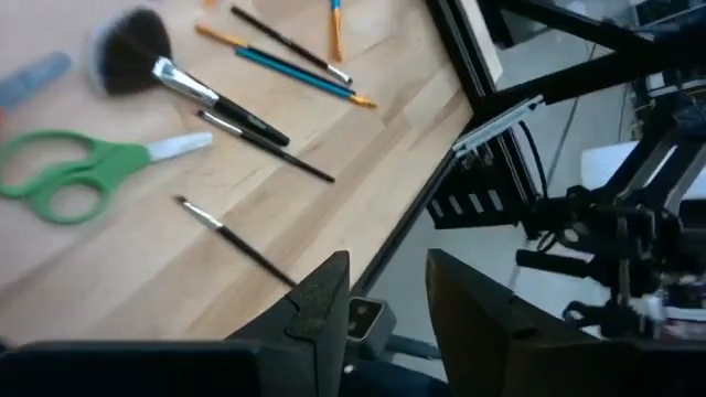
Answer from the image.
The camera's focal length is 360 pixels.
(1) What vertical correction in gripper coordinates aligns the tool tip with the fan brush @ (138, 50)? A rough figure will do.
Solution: 7 cm up
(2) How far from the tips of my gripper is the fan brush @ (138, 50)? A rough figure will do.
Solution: 24 cm
